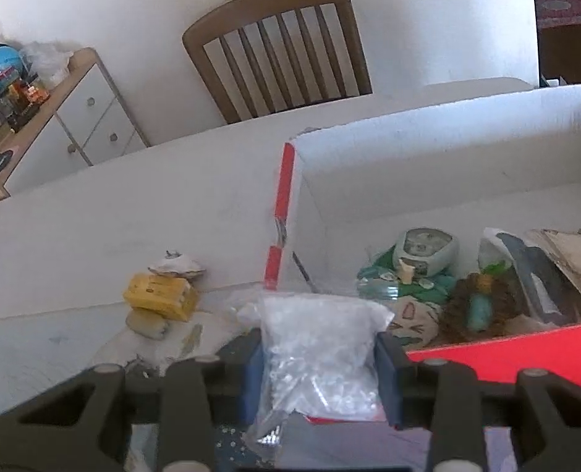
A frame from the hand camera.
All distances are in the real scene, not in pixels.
Input: Report the point-to-point distance between the spot at (325, 141) and the spot at (502, 244). Round it.
Output: Roughly 17 centimeters.
Input: Report the point-to-point distance between the spot at (385, 55) and the spot at (204, 310). Round it.
Output: Roughly 105 centimeters.
Input: Report the point-to-point distance between the spot at (184, 96) and the spot at (144, 195). Round it.
Output: Roughly 84 centimeters.
